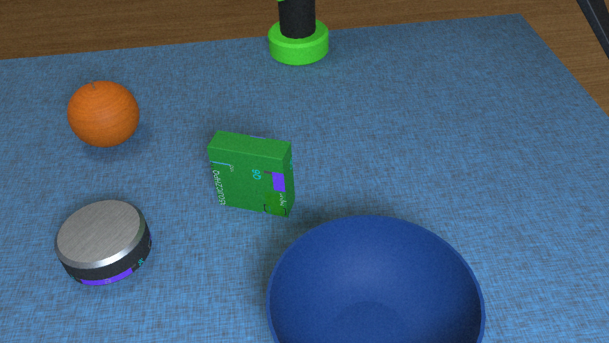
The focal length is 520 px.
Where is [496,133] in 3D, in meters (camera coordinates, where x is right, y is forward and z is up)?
(0.231, 0.632, 0.046)

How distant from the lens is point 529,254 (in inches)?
19.77

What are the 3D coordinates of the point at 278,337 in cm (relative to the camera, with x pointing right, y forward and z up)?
(-2.0, 39.7, -12.5)

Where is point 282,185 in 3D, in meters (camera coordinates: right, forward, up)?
(-0.021, 0.515, -0.014)

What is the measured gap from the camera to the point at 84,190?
1.931 ft

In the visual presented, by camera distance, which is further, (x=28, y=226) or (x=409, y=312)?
(x=28, y=226)

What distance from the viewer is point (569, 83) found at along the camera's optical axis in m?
0.698

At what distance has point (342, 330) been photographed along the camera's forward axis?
44.8 centimetres

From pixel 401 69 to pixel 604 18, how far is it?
34.7cm

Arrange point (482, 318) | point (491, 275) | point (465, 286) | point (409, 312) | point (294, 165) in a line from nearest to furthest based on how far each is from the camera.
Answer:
point (482, 318), point (465, 286), point (409, 312), point (491, 275), point (294, 165)

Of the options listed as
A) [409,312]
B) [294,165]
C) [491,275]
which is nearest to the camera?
[409,312]

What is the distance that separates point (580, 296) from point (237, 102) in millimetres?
454

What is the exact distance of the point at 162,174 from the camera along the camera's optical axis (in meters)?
0.602

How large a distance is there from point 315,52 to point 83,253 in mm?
422

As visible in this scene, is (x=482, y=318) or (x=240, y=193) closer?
(x=482, y=318)

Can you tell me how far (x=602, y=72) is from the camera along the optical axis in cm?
176.5

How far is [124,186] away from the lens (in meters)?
0.592

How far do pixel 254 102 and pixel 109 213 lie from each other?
0.843 ft

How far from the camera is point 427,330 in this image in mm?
440

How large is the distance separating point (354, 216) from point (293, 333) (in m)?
0.112

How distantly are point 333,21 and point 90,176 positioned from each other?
1.649 metres

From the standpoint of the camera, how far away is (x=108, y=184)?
0.595 meters
